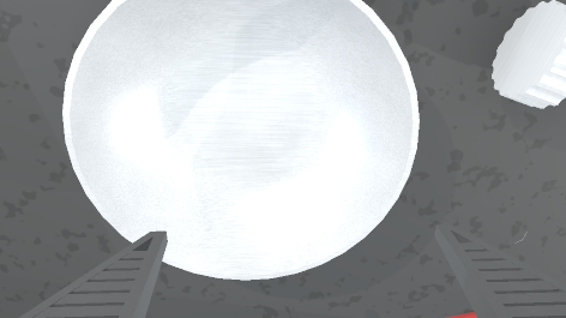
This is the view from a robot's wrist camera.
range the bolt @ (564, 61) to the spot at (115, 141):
21.2 cm
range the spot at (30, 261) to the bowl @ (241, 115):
17.3 cm
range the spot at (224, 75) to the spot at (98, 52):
6.4 cm
